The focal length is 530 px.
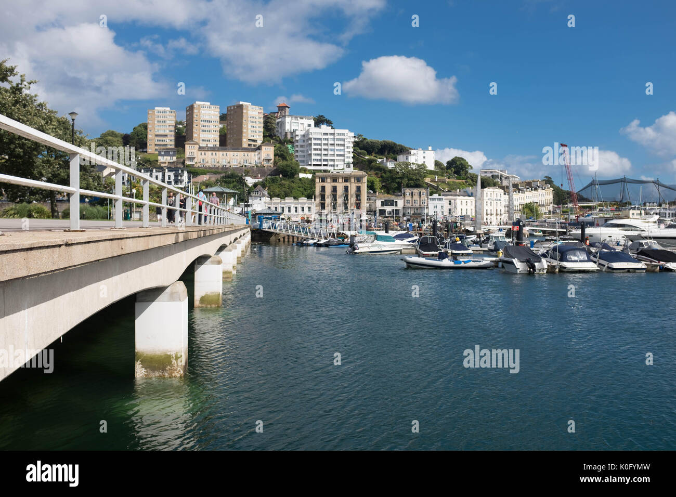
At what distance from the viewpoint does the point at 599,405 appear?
622 inches

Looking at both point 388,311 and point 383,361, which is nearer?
point 383,361

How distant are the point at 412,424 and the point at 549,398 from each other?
5.06m

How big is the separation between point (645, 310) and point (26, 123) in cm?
3885

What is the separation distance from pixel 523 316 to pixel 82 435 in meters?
24.0

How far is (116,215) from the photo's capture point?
10.4m

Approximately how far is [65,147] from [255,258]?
62.6 m

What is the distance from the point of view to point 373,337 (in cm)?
2420

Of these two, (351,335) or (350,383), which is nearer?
(350,383)

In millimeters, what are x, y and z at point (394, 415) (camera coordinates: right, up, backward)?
(1532, -4526, -14508)

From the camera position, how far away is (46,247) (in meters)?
6.03

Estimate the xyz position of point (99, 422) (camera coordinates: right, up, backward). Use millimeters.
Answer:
(-5909, -4324, -13242)

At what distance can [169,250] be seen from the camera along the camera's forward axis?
15.1 m

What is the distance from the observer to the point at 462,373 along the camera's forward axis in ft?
61.1

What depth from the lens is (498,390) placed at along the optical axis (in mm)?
16859

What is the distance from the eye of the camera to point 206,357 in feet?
64.0

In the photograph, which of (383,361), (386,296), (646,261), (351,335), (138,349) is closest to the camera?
(138,349)

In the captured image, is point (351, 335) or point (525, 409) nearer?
point (525, 409)

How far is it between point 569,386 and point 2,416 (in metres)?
16.5

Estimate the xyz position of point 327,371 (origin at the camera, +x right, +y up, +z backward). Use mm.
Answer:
(-348, -4244, -18359)

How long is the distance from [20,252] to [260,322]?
71.1 feet

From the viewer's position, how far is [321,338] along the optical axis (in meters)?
23.6
